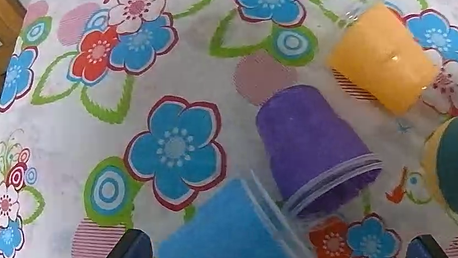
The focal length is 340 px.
- If this photo were flipped top-to-bottom, would the orange cup near [383, 64] be to the left or right of the purple cup near [312, 149]?
- Right
- Suppose the orange cup near [383, 64] got nudged directly toward the purple cup near [312, 149]. Would it move to the left or right in the image?
- Left
